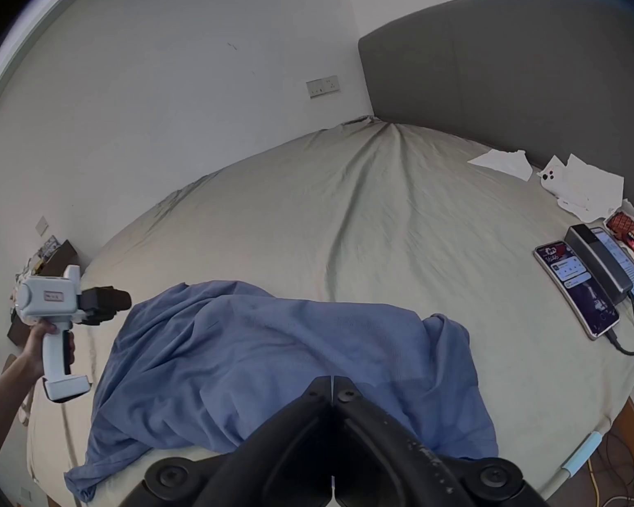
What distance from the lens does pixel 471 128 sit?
57.7cm

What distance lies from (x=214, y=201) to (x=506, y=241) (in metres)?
0.848

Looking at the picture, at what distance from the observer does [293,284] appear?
1.088 feet

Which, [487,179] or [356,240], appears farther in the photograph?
[487,179]

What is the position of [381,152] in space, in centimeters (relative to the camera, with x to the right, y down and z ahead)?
(19.3, -31.8, 66.5)

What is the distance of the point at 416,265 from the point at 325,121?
47.93 inches

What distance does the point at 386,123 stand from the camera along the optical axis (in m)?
1.018

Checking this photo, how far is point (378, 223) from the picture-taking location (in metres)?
0.387

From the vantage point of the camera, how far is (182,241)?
0.602 m

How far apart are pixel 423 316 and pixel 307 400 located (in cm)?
19.6

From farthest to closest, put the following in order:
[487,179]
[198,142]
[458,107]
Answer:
1. [198,142]
2. [458,107]
3. [487,179]

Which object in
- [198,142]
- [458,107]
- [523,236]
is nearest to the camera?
[523,236]

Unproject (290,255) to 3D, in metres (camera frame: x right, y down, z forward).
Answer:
(-0.045, 0.002, 0.390)

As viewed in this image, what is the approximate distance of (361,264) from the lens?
32.4 centimetres

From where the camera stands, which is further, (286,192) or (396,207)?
(286,192)

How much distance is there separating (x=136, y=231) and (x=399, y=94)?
141.9 cm

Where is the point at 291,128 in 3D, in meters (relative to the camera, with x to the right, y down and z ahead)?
(-0.155, -0.709, 1.205)

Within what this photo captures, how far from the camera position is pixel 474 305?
21.8cm

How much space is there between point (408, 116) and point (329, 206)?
0.769 metres

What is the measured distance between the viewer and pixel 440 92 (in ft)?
2.048

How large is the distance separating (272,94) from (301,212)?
991mm

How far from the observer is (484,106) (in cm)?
47.6

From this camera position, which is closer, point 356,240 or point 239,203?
point 356,240
